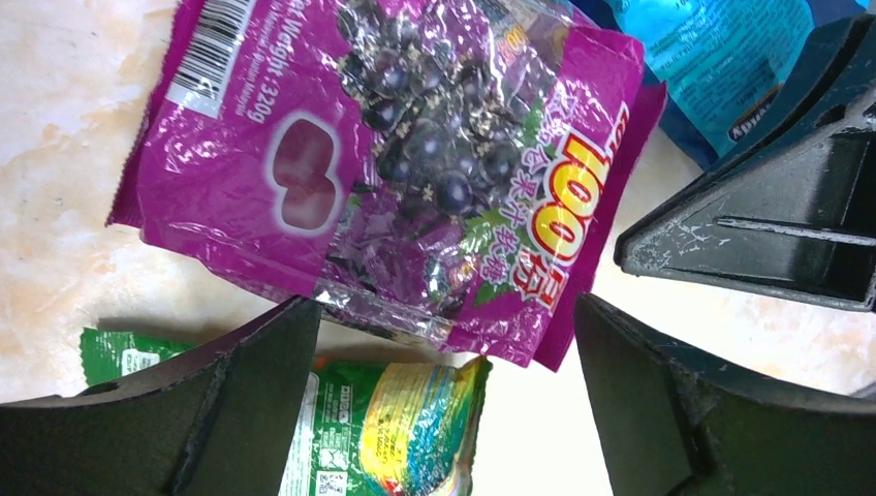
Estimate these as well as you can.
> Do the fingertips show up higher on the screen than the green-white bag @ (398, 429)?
yes
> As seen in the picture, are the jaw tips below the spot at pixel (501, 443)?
no
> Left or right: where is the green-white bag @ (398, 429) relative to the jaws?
left
